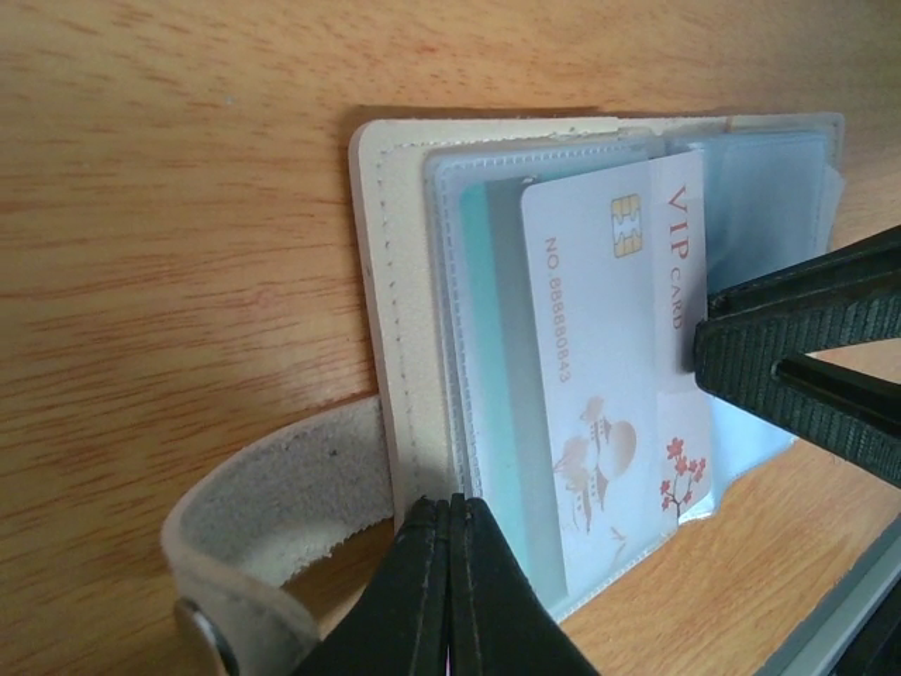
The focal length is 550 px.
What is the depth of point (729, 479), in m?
0.155
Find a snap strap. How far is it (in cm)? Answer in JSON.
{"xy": [266, 493], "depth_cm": 8.0}
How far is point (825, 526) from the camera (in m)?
0.236
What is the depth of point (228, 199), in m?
0.071
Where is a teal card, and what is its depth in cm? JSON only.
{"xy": [487, 351], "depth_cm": 9.4}
